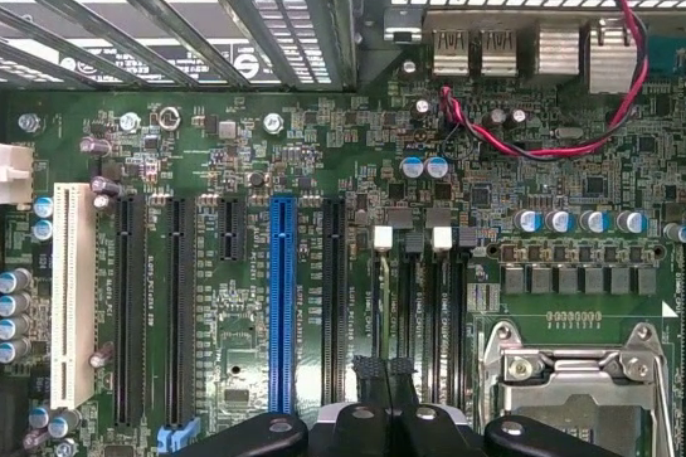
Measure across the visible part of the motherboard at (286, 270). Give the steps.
True size ≈ 26.8 cm
Endpoints: (31, 275), (685, 264)
Size in the image = sqrt((685 - 31)^2 + (275 - 264)^2) = 654 px
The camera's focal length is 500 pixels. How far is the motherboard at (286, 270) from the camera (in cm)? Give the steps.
Distance = focal length * true size / size in the image = 500 * 26.8 / 654 = 20.5 cm
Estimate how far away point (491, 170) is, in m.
0.203
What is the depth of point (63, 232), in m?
0.190
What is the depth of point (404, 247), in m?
0.184
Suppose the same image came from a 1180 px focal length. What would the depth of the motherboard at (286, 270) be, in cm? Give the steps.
Distance = focal length * true size / size in the image = 1180 * 26.8 / 654 = 48.4 cm
